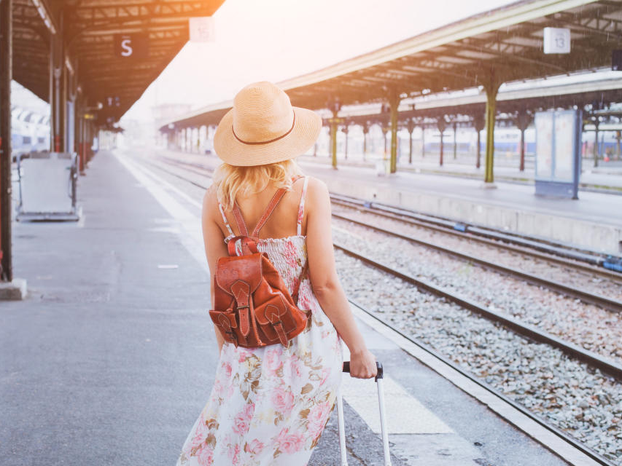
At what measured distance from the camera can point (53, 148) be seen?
1803 cm

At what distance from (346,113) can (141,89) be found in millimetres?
16162

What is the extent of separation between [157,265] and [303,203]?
8060 mm

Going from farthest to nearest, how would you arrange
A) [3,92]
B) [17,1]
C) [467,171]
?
[467,171]
[17,1]
[3,92]

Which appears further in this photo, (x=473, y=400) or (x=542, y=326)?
(x=542, y=326)

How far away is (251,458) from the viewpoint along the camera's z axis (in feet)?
7.68

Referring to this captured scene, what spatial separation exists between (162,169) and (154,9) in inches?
1227

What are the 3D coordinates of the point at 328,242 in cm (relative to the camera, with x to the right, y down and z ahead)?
(5, 3, 237)

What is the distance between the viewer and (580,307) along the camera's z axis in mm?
9034

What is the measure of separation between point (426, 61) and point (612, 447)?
21319 mm

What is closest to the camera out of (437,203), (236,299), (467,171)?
(236,299)

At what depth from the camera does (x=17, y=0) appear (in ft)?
55.2

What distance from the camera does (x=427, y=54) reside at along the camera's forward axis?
22861 millimetres

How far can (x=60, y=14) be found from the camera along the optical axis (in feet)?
57.9

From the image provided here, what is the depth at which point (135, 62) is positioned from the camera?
30295 mm

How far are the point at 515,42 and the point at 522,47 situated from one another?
2.53 feet

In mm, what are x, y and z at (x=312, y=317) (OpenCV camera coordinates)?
(5, 262, 2393)

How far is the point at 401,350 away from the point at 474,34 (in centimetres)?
1407

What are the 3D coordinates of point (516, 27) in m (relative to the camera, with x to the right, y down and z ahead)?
(4.81, -4.82, 18.15)

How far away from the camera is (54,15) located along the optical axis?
16.8 m

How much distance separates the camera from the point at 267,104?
7.90 feet

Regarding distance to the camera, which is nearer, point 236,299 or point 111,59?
point 236,299
